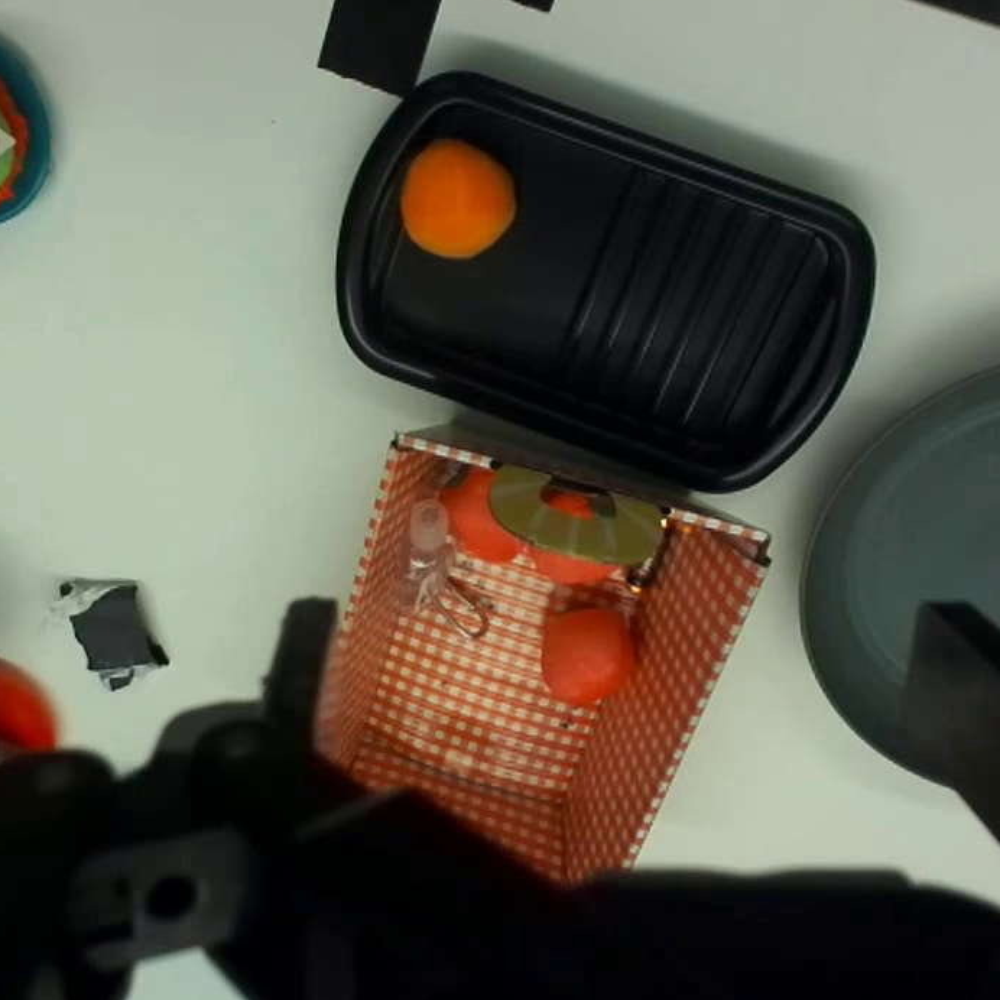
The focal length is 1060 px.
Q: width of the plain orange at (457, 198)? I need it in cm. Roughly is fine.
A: Something like 6 centimeters.
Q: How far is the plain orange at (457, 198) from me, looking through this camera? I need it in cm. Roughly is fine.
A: I'd say 50 centimeters.
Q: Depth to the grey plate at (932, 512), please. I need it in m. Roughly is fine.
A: Estimated at 0.55 meters.
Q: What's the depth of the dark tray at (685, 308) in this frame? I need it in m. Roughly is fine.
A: Depth: 0.53 meters.
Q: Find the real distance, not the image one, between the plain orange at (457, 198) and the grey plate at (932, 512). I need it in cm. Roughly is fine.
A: Close to 30 centimeters.
